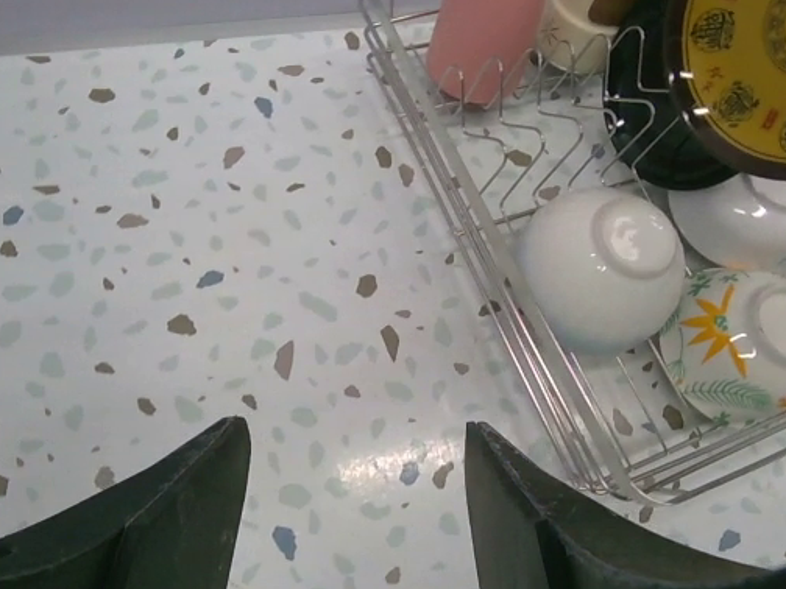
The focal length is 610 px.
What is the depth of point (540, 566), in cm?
8.0
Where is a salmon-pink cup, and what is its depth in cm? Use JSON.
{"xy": [495, 0], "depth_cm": 40.0}
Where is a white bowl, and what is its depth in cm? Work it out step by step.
Position in the image: (599, 256)
Opposite edges: (569, 193), (642, 340)
Apparent size = √((642 - 569)² + (340 - 193)²) = 164 px
Actual size ≈ 10.6 cm
Depth = focal length × actual size / apparent size = 610 × 10.6 / 164 = 39.4 cm
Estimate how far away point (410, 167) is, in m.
0.48
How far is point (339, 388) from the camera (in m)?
0.41
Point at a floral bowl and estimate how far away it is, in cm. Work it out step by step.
Position in the image: (747, 335)
Opposite edges: (747, 271), (747, 419)
Apparent size = 419 - 271 = 148 px
Actual size ≈ 9.9 cm
Depth = focal length × actual size / apparent size = 610 × 9.9 / 148 = 40.8 cm
